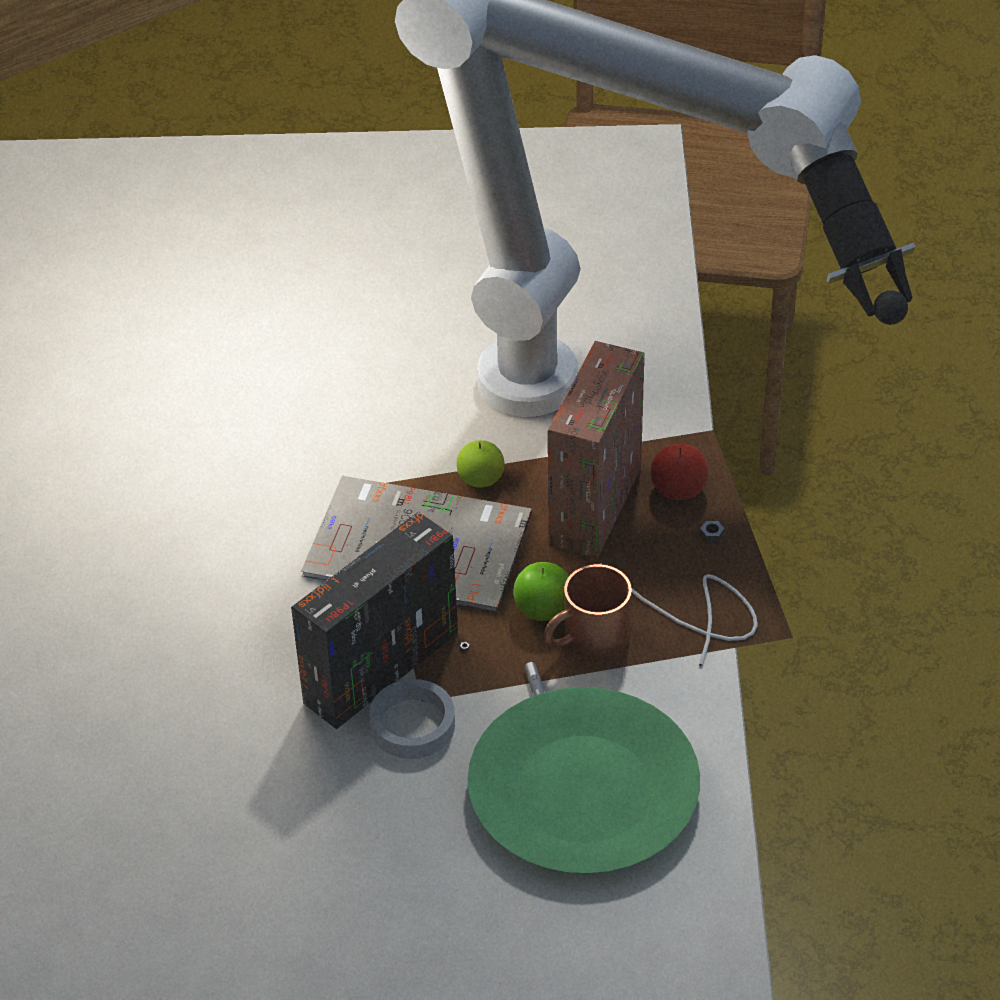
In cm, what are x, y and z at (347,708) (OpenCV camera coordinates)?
(-17.6, 24.0, 278.4)

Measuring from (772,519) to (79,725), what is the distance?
65.86 inches

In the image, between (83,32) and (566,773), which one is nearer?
(566,773)

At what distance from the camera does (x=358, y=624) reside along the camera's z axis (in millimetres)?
2709

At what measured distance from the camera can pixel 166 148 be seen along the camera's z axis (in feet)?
11.66

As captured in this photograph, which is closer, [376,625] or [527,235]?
[376,625]

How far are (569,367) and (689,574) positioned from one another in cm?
36.5

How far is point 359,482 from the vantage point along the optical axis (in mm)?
3054

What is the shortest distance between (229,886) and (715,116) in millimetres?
1050

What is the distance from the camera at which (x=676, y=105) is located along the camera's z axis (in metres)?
2.83

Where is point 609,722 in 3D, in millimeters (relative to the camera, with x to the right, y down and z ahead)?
(126, 256, 2777)

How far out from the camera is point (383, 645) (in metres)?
2.77

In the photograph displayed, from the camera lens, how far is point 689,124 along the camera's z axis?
418.0 centimetres

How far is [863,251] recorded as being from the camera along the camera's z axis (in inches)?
109.82

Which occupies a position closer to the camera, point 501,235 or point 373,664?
point 373,664

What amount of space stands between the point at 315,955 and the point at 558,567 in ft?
1.87

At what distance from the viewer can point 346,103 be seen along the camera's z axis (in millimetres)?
5003
